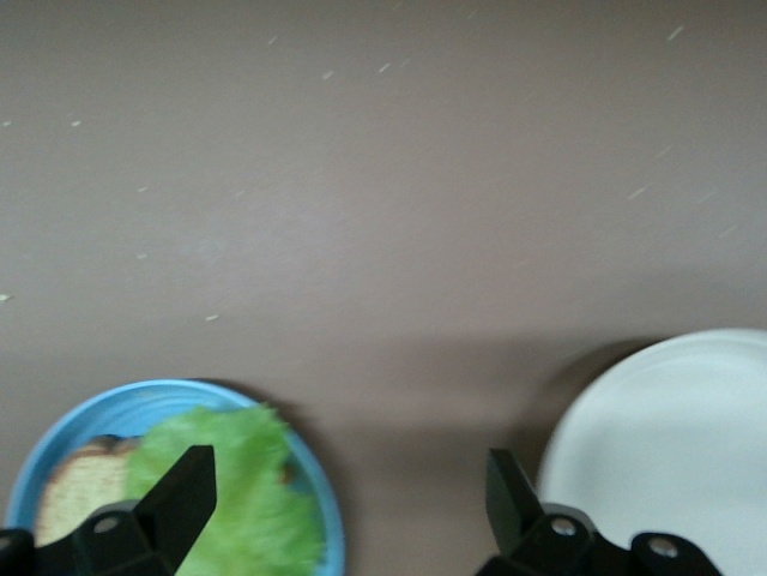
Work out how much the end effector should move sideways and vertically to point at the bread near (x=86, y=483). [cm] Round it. 16 left, 7 down
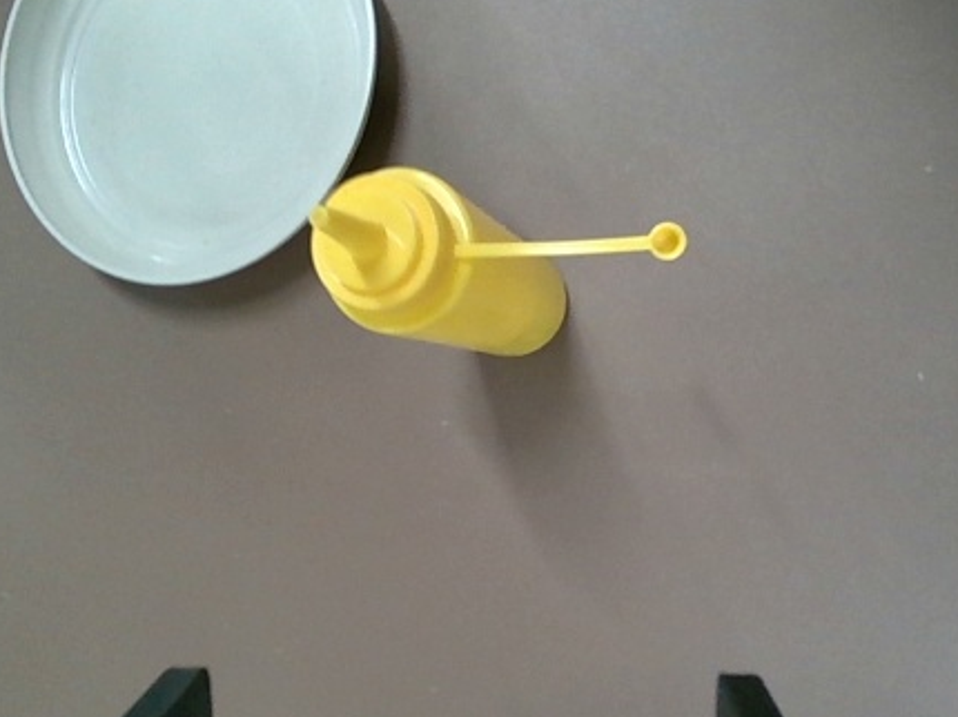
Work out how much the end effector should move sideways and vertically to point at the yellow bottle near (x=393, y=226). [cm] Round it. 2 left, 9 up
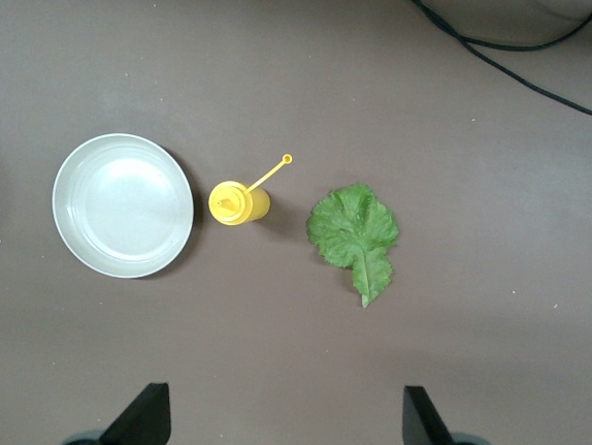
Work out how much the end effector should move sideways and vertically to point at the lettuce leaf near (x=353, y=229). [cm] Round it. 7 right, 4 up
